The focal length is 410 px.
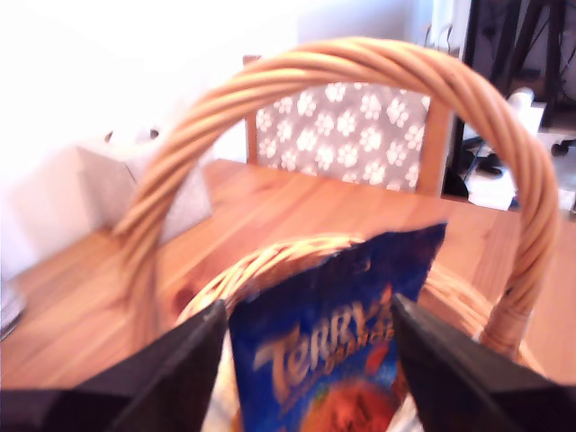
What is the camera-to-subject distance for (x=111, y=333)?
0.393m

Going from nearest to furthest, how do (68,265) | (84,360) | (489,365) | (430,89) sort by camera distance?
1. (489,365)
2. (430,89)
3. (84,360)
4. (68,265)

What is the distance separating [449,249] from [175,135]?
0.374 meters

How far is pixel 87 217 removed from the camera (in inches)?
21.16

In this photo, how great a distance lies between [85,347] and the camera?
0.380 meters

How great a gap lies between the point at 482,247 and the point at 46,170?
503 mm

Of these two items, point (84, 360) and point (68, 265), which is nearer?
point (84, 360)

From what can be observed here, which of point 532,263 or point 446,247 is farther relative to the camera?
point 446,247

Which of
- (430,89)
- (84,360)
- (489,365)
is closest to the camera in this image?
(489,365)

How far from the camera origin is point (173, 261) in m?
0.478

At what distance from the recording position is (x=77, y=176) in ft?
1.683

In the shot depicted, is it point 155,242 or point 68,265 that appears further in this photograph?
point 68,265

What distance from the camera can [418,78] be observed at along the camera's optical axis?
0.130 m

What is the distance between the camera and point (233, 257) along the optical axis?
1.547ft

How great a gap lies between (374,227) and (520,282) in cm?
32.8

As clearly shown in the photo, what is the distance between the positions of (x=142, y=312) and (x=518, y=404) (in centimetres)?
13.5

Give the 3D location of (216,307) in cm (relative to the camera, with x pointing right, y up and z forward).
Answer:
(-2.3, -2.6, 12.2)

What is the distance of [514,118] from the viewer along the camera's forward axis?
0.450 ft

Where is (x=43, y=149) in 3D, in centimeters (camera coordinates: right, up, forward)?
(-28.8, 8.2, 47.0)

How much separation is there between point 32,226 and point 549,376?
0.542m

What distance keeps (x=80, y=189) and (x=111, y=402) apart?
1.690 feet

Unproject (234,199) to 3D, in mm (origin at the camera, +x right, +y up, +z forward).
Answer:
(-87, 31, 588)

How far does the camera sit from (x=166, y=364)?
90 millimetres
